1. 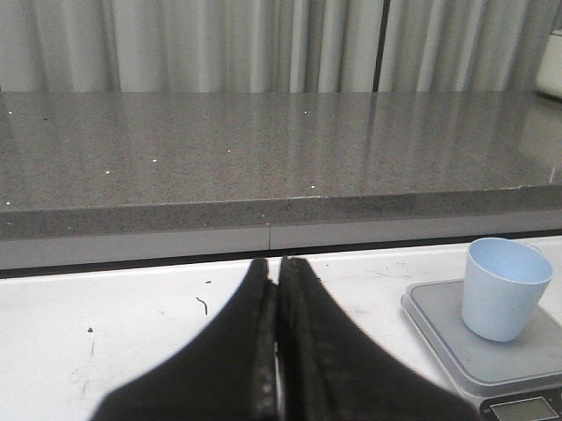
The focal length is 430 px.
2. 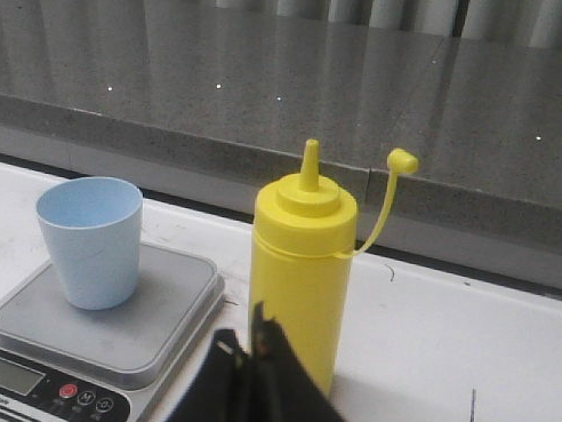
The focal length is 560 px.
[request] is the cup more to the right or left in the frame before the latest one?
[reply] right
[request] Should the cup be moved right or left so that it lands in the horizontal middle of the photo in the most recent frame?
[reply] right
